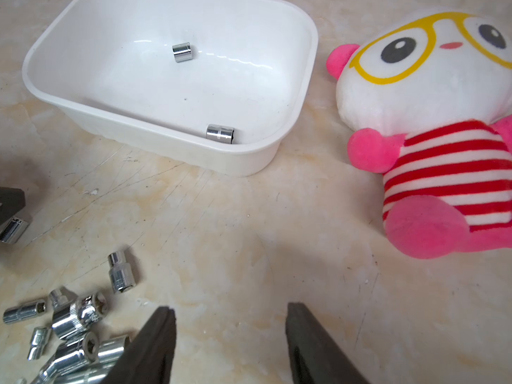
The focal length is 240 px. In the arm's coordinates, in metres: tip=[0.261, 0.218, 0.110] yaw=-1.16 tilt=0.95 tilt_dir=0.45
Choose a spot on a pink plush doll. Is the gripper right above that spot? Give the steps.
Pink plush doll: pixel (426, 88)
Where the gripper would land: (233, 323)
Offset right in the picture ≈ 0.138 m
Offset up in the picture ≈ 0.136 m
Picture right, in the arm's axes = (cos(yaw), sin(yaw)) = (cos(-1.16), sin(-1.16)) = (0.399, -0.917)
Picture up, in the arm's axes = (-sin(yaw), cos(yaw)) = (0.917, 0.399)
Move = offset right · picture right + offset up · picture up = 0.138 · (0.399, -0.917) + 0.136 · (0.917, 0.399) = (0.180, -0.072) m
Target = tip + move = (0.261, 0.218) + (0.180, -0.072) = (0.441, 0.146) m
Distance to move = √(0.180² + (-0.072)²) = 0.194 m
Lined up (within 0.02 m)? 0.194 ≥ 0.02, so no
